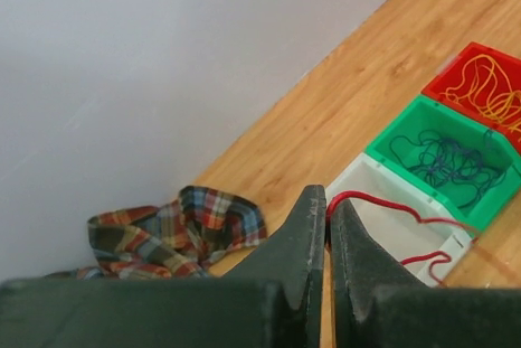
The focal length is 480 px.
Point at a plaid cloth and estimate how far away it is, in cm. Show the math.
Location: (152, 242)
Opposite edges: (90, 236), (265, 227)
Span in pixels = √((265 − 90)² + (236 − 227)²) = 175 px
Physical span ≈ 27.9 cm
Distance = focal length × physical span ÷ span in pixels = 480 × 27.9 ÷ 175 = 76.5 cm
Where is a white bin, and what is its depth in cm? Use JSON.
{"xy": [409, 240], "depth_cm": 64.9}
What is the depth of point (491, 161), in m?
0.653
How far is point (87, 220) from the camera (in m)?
0.746
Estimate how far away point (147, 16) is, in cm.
66.6
